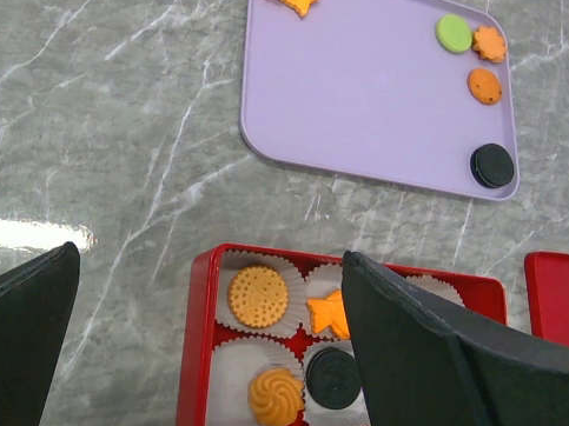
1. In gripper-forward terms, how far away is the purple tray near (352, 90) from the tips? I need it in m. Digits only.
0.289
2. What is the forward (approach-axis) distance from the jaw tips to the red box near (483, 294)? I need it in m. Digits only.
0.107
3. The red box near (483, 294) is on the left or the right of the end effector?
right
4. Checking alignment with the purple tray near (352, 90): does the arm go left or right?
right
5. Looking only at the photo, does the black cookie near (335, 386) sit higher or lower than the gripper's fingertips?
lower
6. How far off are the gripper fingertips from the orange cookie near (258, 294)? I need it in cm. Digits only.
21.6
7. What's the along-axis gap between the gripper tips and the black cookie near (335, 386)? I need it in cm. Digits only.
3.9
